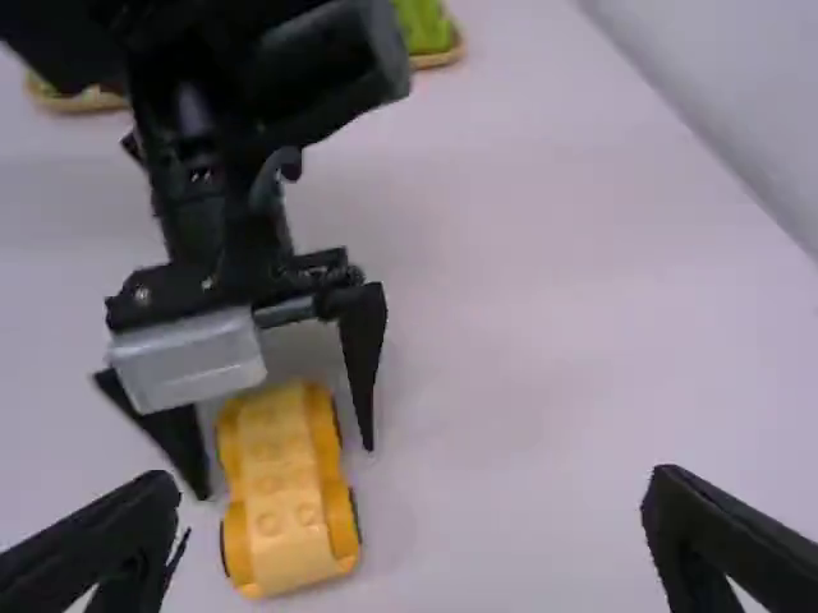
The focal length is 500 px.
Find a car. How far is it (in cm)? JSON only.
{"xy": [283, 485], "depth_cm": 21.8}
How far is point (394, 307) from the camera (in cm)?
31.9
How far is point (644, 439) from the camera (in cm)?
28.2
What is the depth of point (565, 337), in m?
0.316
